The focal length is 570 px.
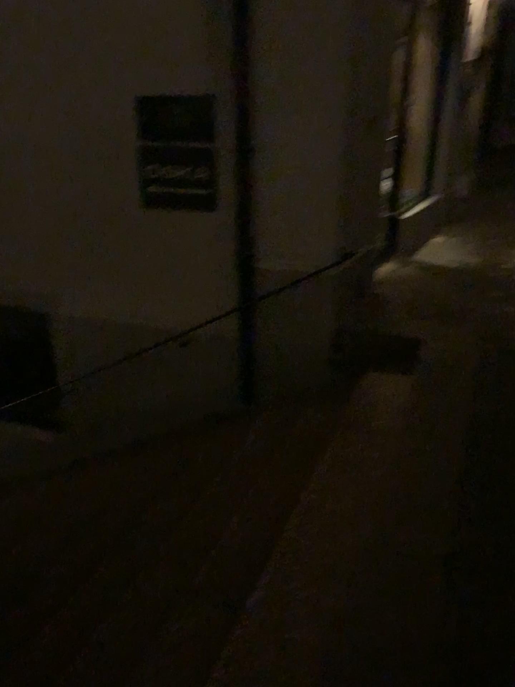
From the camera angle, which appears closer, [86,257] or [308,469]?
[308,469]

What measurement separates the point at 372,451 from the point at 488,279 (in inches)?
103

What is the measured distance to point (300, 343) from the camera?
3.90 metres

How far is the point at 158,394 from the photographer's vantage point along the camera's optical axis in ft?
14.9

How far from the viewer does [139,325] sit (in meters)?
4.36

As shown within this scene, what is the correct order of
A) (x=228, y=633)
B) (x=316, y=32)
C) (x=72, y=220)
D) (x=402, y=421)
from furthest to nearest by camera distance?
(x=72, y=220) → (x=316, y=32) → (x=402, y=421) → (x=228, y=633)

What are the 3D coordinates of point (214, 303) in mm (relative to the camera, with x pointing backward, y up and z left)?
(-4059, 234, 299)

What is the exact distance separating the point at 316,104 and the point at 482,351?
5.77 feet

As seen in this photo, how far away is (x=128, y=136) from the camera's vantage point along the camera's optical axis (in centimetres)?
380

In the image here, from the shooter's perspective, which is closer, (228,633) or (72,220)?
(228,633)

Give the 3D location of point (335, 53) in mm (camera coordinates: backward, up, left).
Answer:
(-3271, 1627, -455)

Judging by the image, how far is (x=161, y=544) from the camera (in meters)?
2.77

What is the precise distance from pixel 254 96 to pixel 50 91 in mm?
1488

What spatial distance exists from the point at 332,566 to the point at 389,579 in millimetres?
274

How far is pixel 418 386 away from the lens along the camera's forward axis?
9.78 ft

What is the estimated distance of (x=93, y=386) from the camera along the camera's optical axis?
4742 millimetres

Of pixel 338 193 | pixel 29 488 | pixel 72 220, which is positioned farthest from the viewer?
pixel 29 488

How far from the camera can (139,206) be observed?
397cm

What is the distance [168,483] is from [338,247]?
186 centimetres

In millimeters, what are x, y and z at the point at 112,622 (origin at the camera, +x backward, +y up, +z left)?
(-2303, -1163, 584)

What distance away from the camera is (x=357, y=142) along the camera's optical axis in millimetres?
3627

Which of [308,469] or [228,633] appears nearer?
[228,633]

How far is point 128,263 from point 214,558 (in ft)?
8.09
